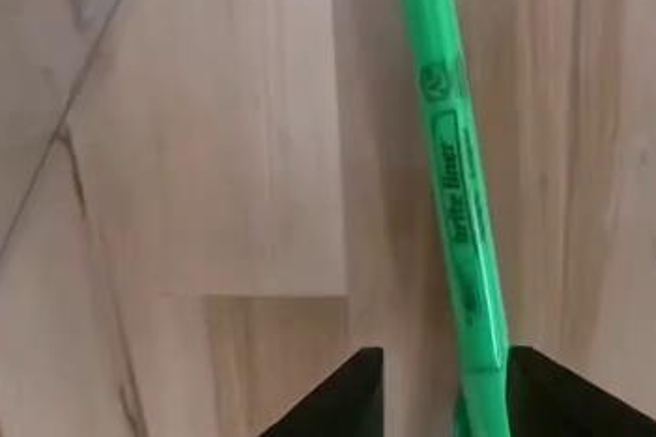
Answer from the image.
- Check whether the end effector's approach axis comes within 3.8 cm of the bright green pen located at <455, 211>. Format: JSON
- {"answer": true}
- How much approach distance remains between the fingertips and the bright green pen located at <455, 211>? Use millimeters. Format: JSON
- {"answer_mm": 16}
